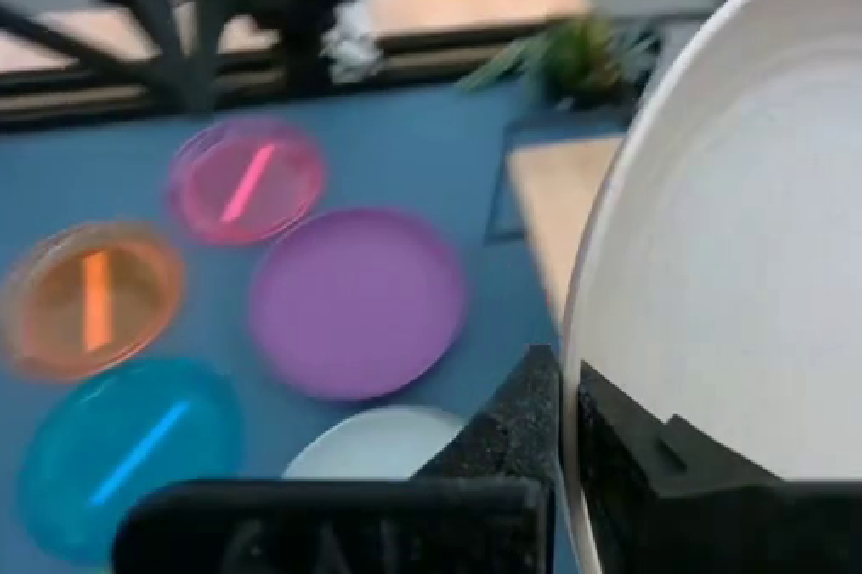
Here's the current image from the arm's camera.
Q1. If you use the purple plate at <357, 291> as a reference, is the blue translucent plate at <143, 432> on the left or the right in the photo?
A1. Left

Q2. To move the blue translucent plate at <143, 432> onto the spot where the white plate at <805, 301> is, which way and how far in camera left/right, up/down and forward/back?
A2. Right by 376 mm / up by 127 mm / back by 318 mm

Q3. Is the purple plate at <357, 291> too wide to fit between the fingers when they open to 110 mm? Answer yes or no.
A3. Yes

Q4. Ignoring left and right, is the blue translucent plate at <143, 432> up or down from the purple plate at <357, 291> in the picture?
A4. Down

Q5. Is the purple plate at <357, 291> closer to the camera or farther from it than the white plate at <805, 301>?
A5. Farther

